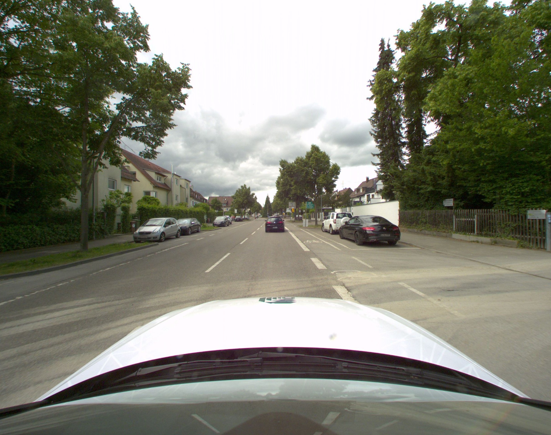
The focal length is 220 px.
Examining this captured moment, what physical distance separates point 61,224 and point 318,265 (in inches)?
589

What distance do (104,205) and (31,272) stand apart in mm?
10756

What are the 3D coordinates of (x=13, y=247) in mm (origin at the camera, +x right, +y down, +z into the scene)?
(-11864, 1331, 9898)

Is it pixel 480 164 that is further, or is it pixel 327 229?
pixel 327 229

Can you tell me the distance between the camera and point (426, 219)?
1322 centimetres

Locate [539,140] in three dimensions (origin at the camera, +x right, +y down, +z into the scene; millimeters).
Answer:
(9028, -2605, 7556)

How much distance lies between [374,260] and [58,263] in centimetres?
1033

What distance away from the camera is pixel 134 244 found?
12292 millimetres

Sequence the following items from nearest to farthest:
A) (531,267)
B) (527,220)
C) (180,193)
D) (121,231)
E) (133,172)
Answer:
(531,267), (527,220), (121,231), (133,172), (180,193)

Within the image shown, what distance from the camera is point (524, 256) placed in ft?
22.2

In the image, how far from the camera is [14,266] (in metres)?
7.07

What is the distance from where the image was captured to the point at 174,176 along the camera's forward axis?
1435 inches

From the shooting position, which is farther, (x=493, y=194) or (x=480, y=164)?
(x=493, y=194)

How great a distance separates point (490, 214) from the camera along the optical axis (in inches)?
362

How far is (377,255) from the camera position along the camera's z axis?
786 centimetres

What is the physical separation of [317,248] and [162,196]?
104 feet

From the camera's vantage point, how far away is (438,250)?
8.51 meters

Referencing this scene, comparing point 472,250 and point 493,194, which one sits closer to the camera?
point 472,250

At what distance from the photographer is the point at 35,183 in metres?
11.9

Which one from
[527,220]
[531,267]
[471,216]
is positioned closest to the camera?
[531,267]

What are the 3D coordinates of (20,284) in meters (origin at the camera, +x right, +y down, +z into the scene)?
(-6.18, 1.61, 5.33)

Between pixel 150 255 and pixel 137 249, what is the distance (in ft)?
7.54

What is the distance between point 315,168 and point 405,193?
11.0 meters
